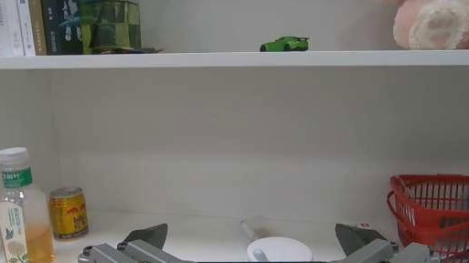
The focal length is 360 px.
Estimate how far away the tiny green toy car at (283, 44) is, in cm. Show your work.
True size ≈ 7.3 cm
Endpoints: (262, 44), (308, 44)
Size in the image = 308 - 262 = 46 px
Depth = focal length × true size / size in the image = 360 × 7.3 / 46 = 57.1 cm
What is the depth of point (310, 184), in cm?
74.8
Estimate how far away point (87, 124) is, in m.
0.79
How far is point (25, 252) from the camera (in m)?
0.57
